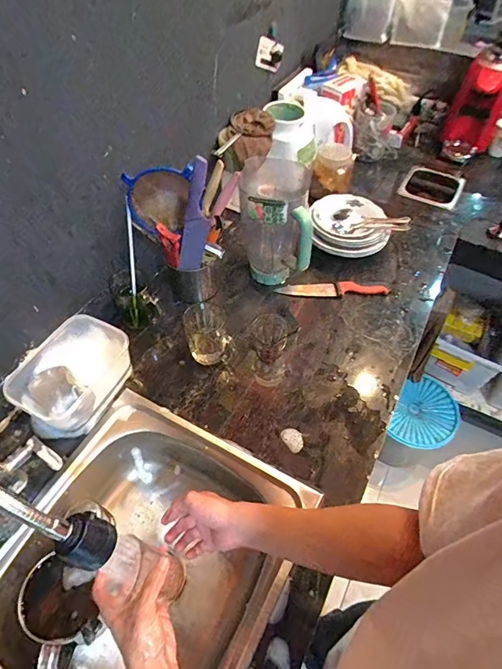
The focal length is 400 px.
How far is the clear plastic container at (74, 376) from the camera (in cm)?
72.4
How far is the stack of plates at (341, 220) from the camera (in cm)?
97.1
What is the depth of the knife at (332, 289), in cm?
91.4
